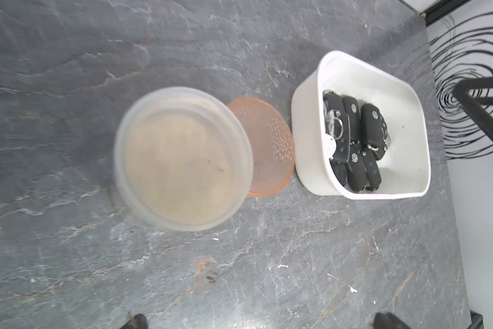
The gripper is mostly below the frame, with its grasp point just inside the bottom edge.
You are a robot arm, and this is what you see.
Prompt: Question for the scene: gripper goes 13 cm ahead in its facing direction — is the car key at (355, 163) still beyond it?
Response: Yes.

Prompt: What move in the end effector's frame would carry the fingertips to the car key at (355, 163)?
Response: 13.9 cm to the right, 4.0 cm down and 26.8 cm forward.

